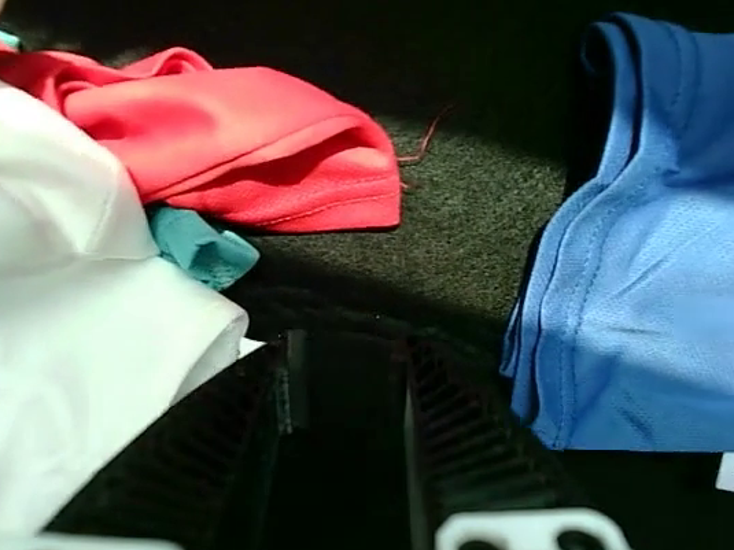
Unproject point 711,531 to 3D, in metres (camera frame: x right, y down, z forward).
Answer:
(0.119, 0.089, 0.221)

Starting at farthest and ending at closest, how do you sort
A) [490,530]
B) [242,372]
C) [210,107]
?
[210,107]
[242,372]
[490,530]

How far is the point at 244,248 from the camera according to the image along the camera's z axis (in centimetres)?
18.4

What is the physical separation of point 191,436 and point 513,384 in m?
0.132

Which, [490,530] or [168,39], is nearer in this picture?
[490,530]

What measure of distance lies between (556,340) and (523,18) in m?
0.099

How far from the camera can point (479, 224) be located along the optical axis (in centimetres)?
19.7

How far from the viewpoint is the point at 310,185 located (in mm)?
186

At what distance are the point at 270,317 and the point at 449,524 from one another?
0.434ft

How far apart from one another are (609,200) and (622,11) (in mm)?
55

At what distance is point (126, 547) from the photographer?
73mm

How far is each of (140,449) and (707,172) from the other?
0.177 meters

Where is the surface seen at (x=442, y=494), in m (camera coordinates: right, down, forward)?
(0.010, 0.030, 0.087)

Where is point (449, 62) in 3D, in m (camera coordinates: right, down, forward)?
(0.025, -0.064, 0.187)

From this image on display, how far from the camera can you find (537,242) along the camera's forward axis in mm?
198

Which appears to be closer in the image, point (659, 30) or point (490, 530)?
point (490, 530)

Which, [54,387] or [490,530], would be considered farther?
[54,387]

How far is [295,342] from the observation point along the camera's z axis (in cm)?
13.3

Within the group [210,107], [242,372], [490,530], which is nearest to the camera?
[490,530]

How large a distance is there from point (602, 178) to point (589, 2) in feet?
0.169

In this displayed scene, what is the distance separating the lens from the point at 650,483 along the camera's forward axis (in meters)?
0.217

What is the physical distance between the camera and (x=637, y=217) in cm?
19.4

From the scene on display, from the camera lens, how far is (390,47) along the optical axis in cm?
18.6
